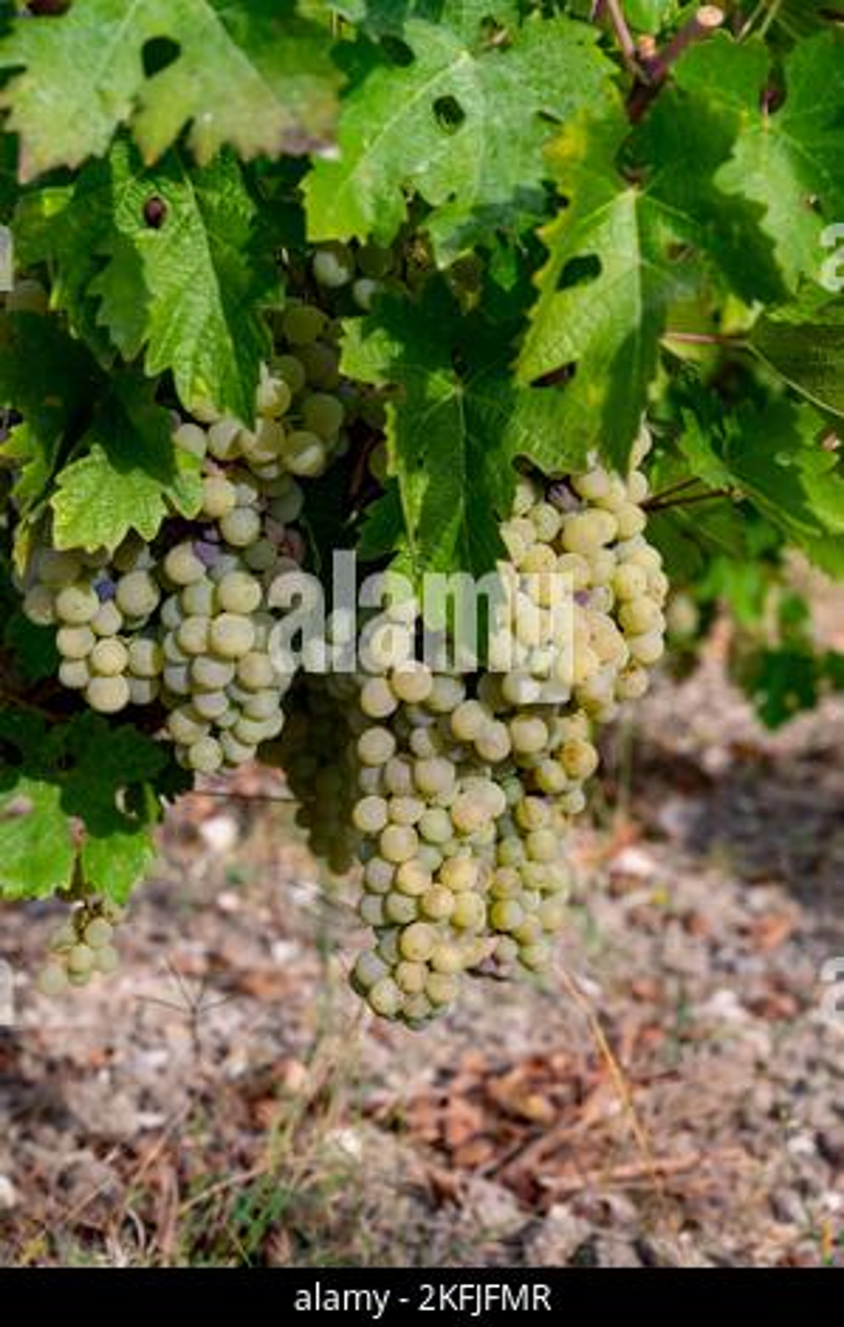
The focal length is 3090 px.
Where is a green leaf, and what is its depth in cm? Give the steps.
Pixel: (602, 292)
Opposite edges: (599, 450), (619, 105)
Apparent size = sqrt((619 - 599)^2 + (450 - 105)^2) = 346 px
Physical size ≈ 11.3 cm
Depth = focal length * physical size / apparent size = 3090 * 11.3 / 346 = 100.9 cm
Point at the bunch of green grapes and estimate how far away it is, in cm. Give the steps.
Pixel: (501, 746)
Opposite edges: (388, 1012), (642, 447)
Apparent size = sqrt((642 - 388)^2 + (1012 - 447)^2) = 619 px
Physical size ≈ 23.4 cm
Depth = focal length * physical size / apparent size = 3090 * 23.4 / 619 = 116.8 cm
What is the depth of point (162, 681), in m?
1.17
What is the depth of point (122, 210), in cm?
104.4
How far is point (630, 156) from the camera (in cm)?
103.2
